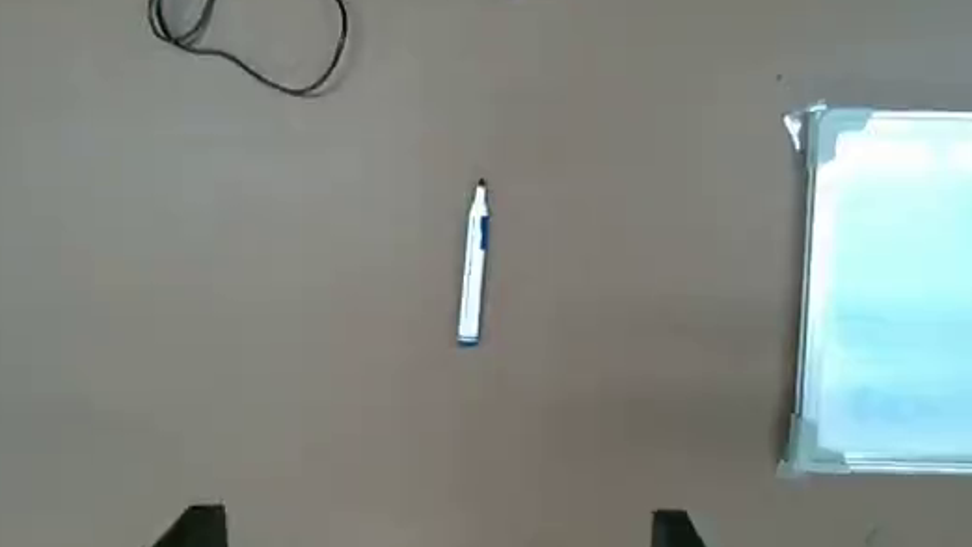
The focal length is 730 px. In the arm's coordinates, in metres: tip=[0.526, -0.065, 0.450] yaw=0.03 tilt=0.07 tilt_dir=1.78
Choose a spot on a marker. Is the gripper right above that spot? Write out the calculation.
Marker: at (473, 263)
Where the gripper would land: (487, 313)
Gap right in the picture ≈ -0.012 m
Gap up in the picture ≈ 0.042 m
Picture right, in the arm's axes = (cos(yaw), sin(yaw)) = (cos(0.03), sin(0.03)) = (1.000, 0.030)
Picture up, in the arm's axes = (-sin(yaw), cos(yaw)) = (-0.030, 1.000)
Move = gap right * picture right + gap up * picture up = -0.012 * (1.000, 0.030) + 0.042 * (-0.030, 1.000) = (-0.013, 0.042) m
Target = tip + move = (0.526, -0.065) + (-0.013, 0.042) = (0.513, -0.023) m
Distance to move = sqrt((-0.013)^2 + 0.042^2) = 0.044 m
Lined up (within 0.02 m)? 0.044 >= 0.02, so no
